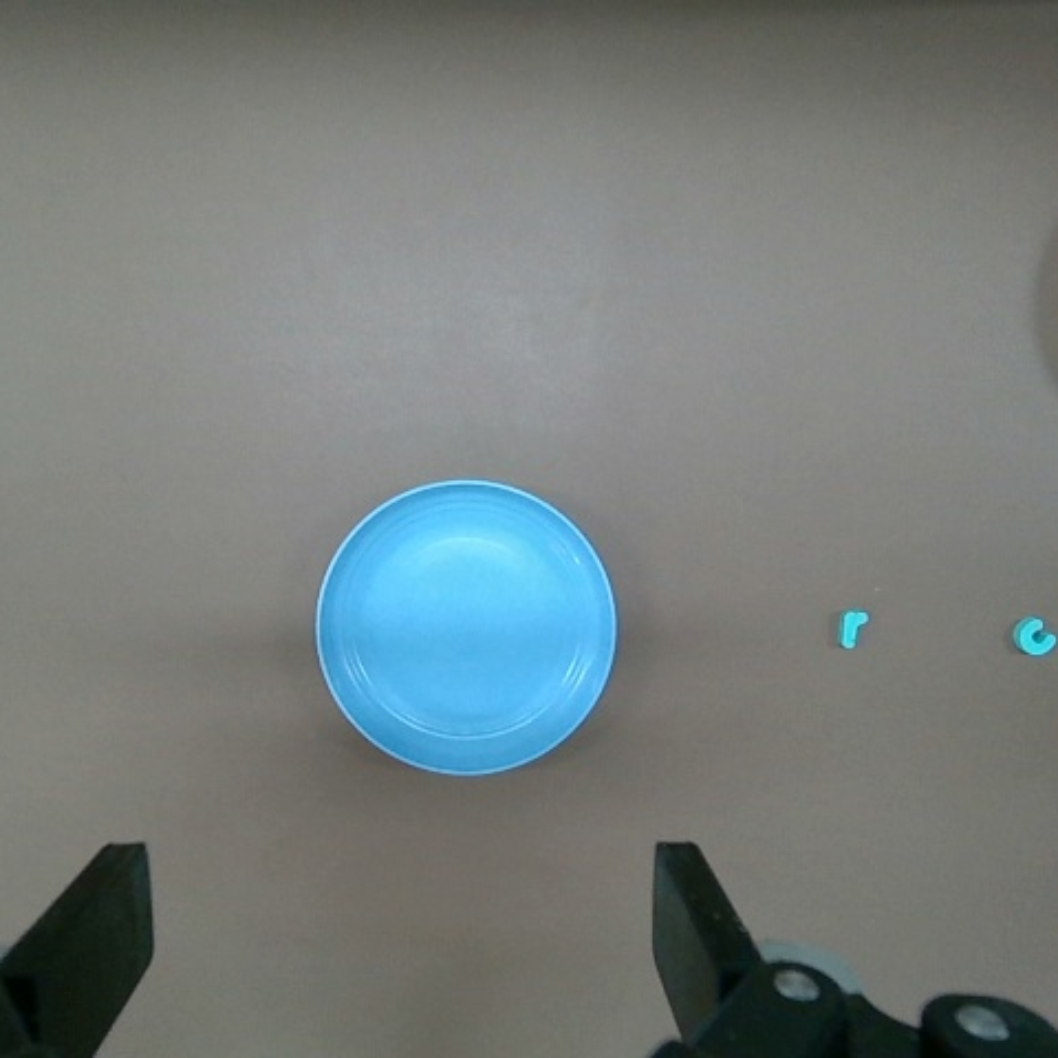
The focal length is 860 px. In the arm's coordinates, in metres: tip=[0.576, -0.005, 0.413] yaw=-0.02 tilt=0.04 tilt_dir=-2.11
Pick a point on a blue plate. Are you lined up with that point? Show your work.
Blue plate: at (463, 618)
Going straight down, the gripper lands at: (457, 554)
Gap right in the image ≈ 0.004 m
Gap up in the image ≈ -0.044 m
Image right, in the arm's axes = (cos(yaw), sin(yaw)) = (cos(-0.02), sin(-0.02)) = (1.000, -0.020)
Image up, in the arm's axes = (-sin(yaw), cos(yaw)) = (0.020, 1.000)
Move = gap right × image right + gap up × image up = 0.004 × (1.000, -0.020) + (-0.044) × (0.020, 1.000) = (0.003, -0.044) m
Goal = tip + move = (0.576, -0.005) + (0.003, -0.044) = (0.579, -0.049) m
Distance to move = √(0.003² + (-0.044)²) = 0.044 m
Lined up (within 0.02 m)? 0.044 ≥ 0.02, so no
